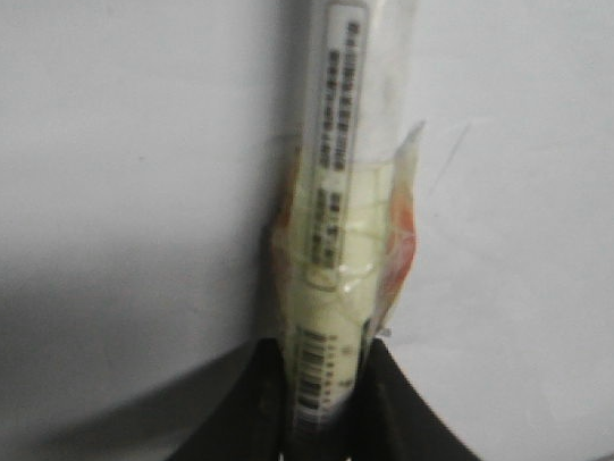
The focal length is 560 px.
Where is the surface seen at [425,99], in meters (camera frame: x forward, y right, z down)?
(0.110, 0.023, -0.026)

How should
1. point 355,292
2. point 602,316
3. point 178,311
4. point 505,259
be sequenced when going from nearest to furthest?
1. point 355,292
2. point 178,311
3. point 505,259
4. point 602,316

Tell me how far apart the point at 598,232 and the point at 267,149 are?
0.307 ft

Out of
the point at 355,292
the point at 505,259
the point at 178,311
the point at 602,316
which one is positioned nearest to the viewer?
the point at 355,292

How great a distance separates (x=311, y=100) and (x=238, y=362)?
6.2cm

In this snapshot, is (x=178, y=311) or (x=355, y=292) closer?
(x=355, y=292)

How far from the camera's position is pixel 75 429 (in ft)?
0.40

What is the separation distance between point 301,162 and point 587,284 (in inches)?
4.15

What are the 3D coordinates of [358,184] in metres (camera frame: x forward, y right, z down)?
(0.084, 0.008, -0.007)

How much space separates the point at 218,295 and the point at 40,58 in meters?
0.05

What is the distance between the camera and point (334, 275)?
87mm

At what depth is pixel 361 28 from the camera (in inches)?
2.97

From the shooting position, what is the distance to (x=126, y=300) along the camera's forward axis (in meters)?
0.11

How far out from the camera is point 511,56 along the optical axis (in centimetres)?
11.2

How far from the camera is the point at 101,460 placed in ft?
0.42

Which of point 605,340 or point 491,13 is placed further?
point 605,340

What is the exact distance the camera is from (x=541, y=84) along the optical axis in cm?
11.7

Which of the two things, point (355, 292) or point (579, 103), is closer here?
point (355, 292)

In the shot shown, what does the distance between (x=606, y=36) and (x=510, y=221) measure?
0.146 ft

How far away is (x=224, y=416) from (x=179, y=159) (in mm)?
45

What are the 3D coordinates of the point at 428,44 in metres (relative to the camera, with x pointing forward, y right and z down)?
(0.104, 0.023, -0.035)

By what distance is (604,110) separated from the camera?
125 mm

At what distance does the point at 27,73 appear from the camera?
0.09 metres
